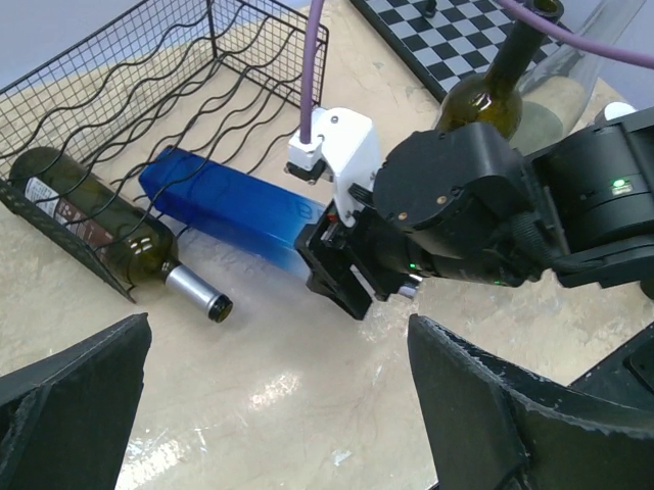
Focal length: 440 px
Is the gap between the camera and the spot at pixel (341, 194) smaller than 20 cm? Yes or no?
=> No.
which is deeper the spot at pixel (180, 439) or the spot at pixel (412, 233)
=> The spot at pixel (180, 439).
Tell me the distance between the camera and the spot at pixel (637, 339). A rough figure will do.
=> Around 54 cm.
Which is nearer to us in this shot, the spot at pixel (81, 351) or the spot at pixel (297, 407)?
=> The spot at pixel (81, 351).
